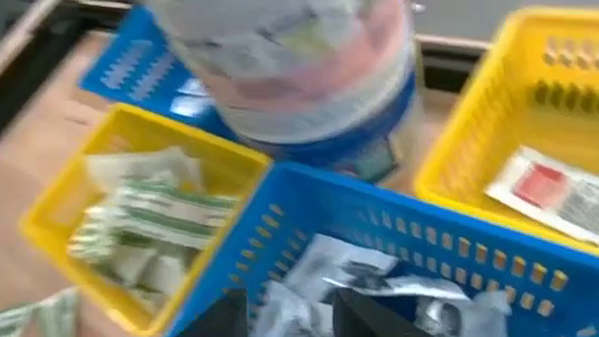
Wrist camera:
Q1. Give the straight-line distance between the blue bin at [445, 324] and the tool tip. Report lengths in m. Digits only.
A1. 0.094

